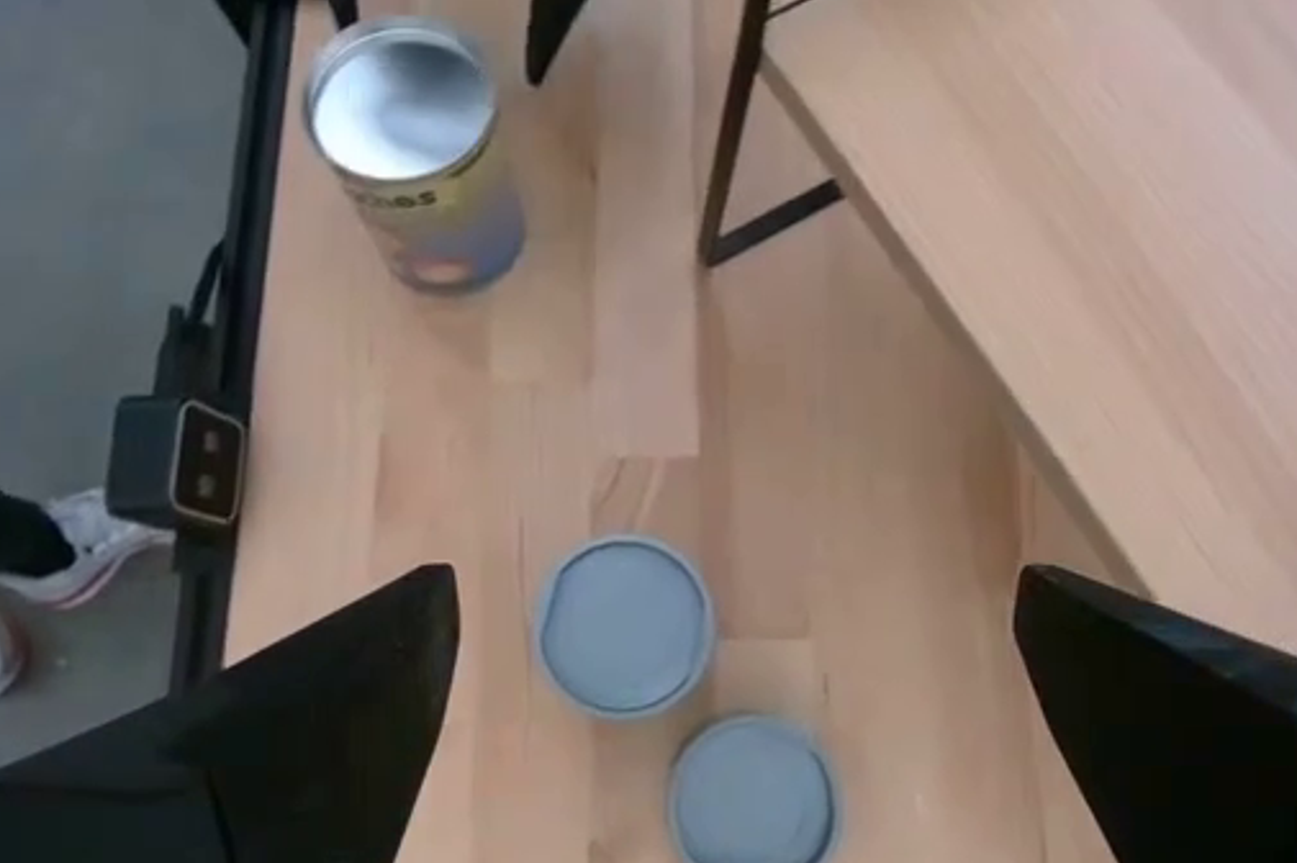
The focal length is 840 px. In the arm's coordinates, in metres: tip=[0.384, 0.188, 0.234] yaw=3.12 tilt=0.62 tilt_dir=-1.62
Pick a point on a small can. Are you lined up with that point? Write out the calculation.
Small can: at (401, 88)
Going straight down, the gripper lands at: (692, 643)
Offset right in the image ~ -0.102 m
Offset up in the image ~ 0.187 m
Image right, in the arm's axes = (cos(yaw), sin(yaw)) = (cos(3.12), sin(3.12)) = (-1.000, 0.022)
Image up, in the arm's axes = (-sin(yaw), cos(yaw)) = (-0.022, -1.000)
Move = offset right * image right + offset up * image up = -0.102 * (-1.000, 0.022) + 0.187 * (-0.022, -1.000) = (0.098, -0.189) m
Target = tip + move = (0.384, 0.188) + (0.098, -0.189) = (0.482, -0.001) m
Distance to move = sqrt(0.098**2 + (-0.189)**2) = 0.213 m
Lined up (within 0.02 m)? 0.213 >= 0.02, so no
